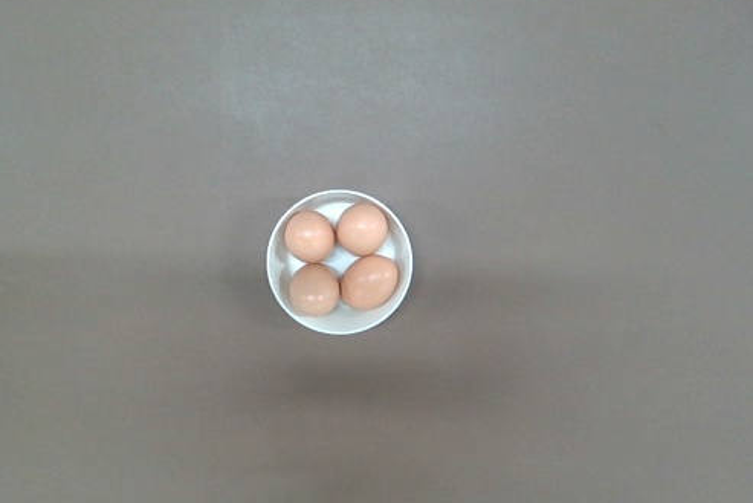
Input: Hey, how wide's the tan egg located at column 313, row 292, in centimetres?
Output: 4.0 cm.
